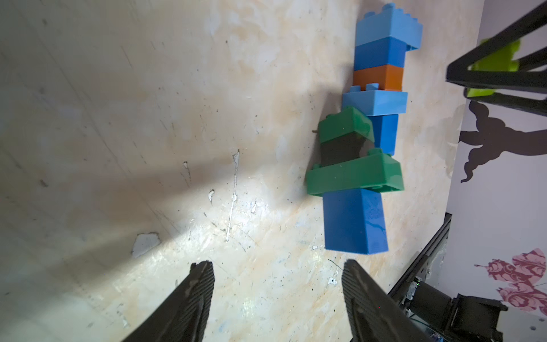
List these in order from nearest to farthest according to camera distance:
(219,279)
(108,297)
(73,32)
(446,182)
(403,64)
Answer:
(73,32), (108,297), (219,279), (403,64), (446,182)

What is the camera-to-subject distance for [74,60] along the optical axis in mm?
74

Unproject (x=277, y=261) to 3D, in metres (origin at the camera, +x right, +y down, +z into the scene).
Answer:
(0.002, 0.078, 0.163)

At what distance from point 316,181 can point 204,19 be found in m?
0.123

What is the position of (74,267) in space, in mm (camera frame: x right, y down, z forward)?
(-89, 43, 85)

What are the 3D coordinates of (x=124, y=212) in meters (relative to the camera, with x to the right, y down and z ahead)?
(-0.073, 0.022, 0.092)

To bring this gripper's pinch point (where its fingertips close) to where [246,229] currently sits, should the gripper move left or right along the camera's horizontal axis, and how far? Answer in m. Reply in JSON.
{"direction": "left", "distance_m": 0.021}

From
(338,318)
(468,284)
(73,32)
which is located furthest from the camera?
(468,284)

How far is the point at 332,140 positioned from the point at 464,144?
618 millimetres

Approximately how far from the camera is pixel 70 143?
0.077 m

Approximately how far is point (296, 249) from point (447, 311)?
38.4cm

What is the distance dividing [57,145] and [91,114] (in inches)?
0.64

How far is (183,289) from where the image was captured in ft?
0.240

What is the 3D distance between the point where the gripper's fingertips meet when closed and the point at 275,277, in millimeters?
81

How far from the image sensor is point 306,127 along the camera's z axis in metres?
0.157

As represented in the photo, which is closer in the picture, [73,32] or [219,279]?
[73,32]

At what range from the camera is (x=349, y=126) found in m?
0.141

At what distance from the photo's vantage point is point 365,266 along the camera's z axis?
0.276 meters

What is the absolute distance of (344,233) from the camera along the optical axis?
0.425ft

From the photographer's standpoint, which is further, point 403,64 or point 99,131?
point 403,64

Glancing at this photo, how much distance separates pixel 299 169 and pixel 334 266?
0.133 m

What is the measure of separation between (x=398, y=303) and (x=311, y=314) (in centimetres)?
27.1

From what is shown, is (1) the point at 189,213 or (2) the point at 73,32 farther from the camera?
(1) the point at 189,213

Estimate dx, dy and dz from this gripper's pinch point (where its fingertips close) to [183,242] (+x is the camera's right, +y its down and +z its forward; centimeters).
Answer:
(-5.4, -0.7, 1.7)

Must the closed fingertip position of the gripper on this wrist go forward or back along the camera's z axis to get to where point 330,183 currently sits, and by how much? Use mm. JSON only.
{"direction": "forward", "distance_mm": 48}

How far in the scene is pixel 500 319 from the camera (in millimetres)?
304

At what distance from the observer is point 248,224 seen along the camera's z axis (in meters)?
0.138
